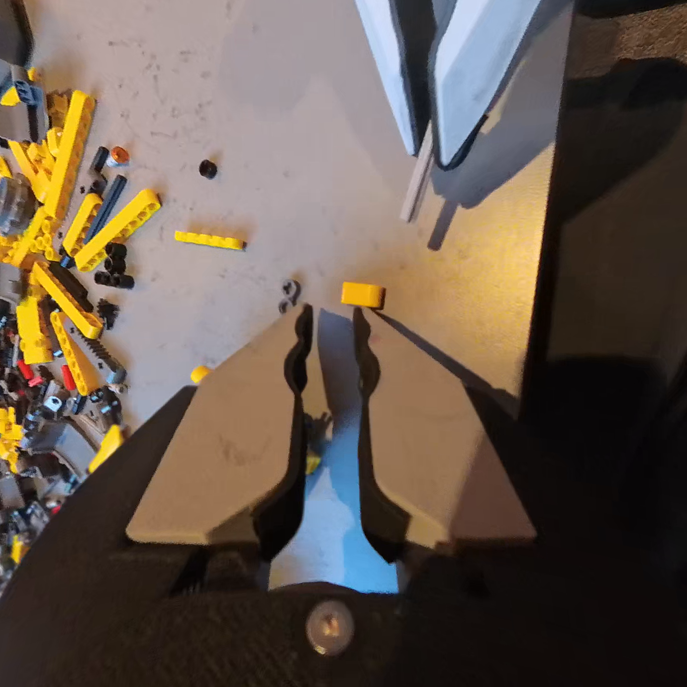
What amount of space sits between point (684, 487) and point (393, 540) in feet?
0.451

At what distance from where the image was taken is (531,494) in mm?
71

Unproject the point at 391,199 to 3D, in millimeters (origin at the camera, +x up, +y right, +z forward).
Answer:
(53, 17, 148)

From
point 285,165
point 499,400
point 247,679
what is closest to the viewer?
point 247,679

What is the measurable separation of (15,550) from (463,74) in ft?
1.237

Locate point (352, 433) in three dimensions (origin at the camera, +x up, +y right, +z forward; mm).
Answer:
(-35, 3, 160)

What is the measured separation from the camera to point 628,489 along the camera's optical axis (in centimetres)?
17.5

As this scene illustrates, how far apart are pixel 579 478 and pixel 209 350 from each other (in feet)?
0.609

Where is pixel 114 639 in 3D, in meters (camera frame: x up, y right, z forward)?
(-0.036, -0.028, 0.048)

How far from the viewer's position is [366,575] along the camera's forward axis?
0.160 meters

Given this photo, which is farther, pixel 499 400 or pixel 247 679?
pixel 499 400

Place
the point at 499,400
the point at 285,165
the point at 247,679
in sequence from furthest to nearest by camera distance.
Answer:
the point at 285,165 > the point at 499,400 > the point at 247,679

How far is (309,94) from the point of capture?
6.33 inches

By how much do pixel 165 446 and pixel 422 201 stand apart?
114 mm

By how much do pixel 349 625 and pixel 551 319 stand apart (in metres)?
0.181

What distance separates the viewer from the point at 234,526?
65mm

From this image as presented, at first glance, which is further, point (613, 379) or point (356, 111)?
point (613, 379)

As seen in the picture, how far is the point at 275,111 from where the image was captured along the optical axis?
0.168m

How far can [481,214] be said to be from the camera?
0.134m

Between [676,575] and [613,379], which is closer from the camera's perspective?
[676,575]

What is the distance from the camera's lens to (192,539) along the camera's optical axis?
63mm

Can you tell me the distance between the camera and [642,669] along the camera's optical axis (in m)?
0.050

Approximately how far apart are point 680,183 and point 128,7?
0.906ft
